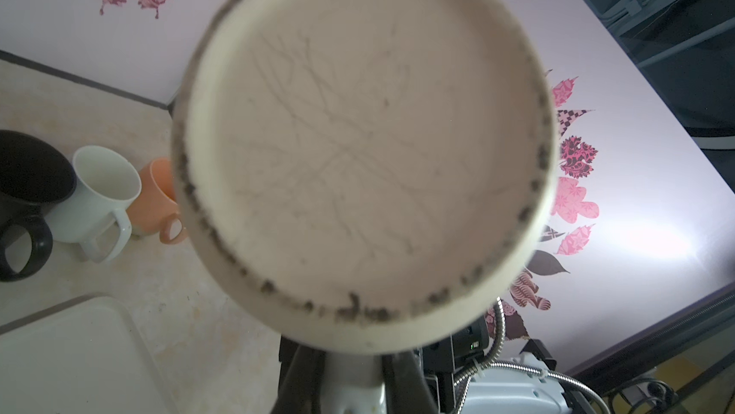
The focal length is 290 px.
The distance separating the handle @ (353, 396) from the fingertips is 0.029m.
